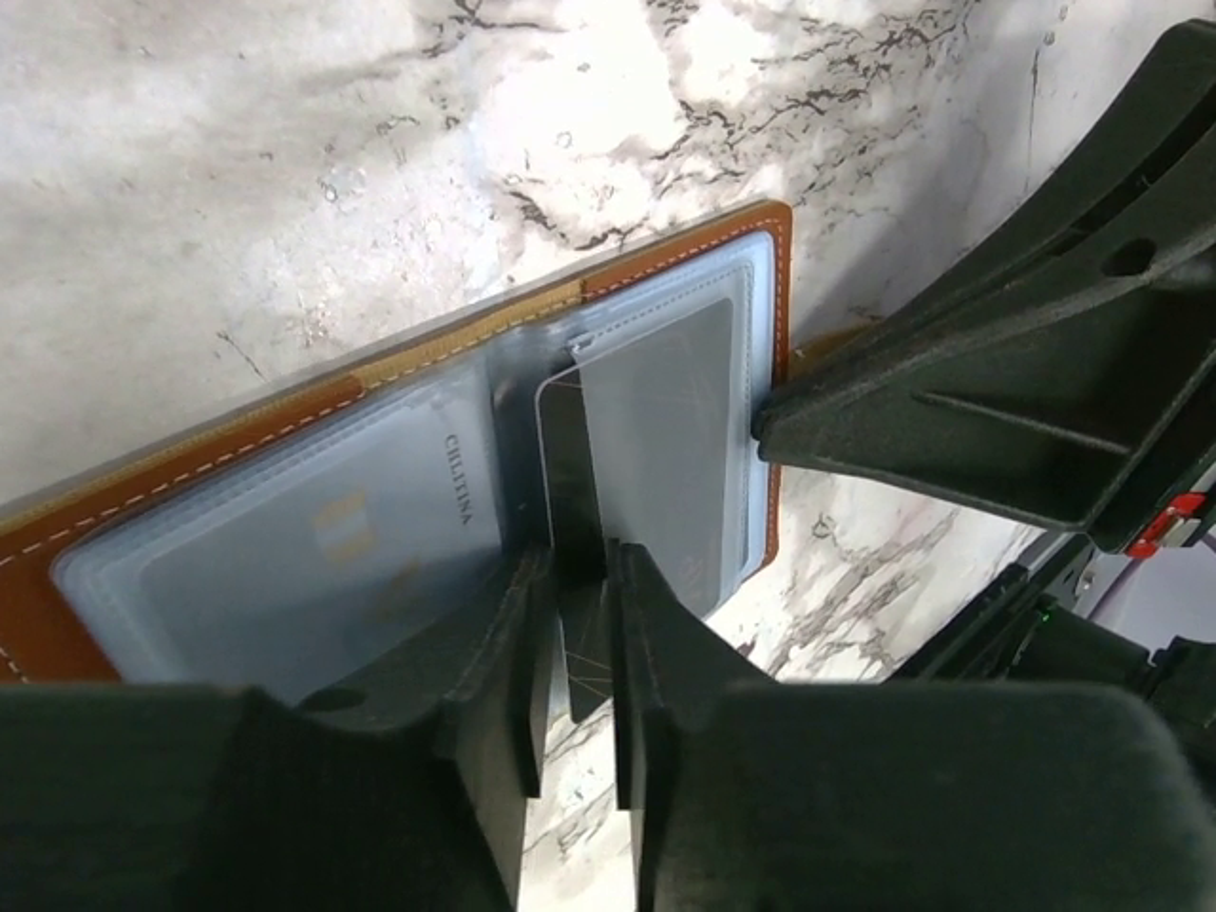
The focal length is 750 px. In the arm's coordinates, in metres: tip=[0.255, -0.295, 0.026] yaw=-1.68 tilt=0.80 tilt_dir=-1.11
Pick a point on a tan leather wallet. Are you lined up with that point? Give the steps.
Tan leather wallet: at (48, 645)
Going straight down, the gripper lands at: (579, 559)
Gap right in the image ~ -0.083 m
Gap up in the image ~ 0.022 m, after correcting for the viewing angle (in raw pixels, the point is below the landing spot)
Image right, in the arm's axes = (cos(yaw), sin(yaw)) = (cos(-1.68), sin(-1.68)) = (-0.109, -0.994)
Image up, in the arm's axes = (-sin(yaw), cos(yaw)) = (0.994, -0.109)
Move = gap right * image right + gap up * image up = -0.083 * (-0.109, -0.994) + 0.022 * (0.994, -0.109) = (0.031, 0.080) m
Goal = tip + move = (0.255, -0.295) + (0.031, 0.080) = (0.286, -0.215) m
Length of the move = sqrt(0.031**2 + 0.080**2) = 0.086 m
Lined up (within 0.02 m)? 0.086 >= 0.02, so no
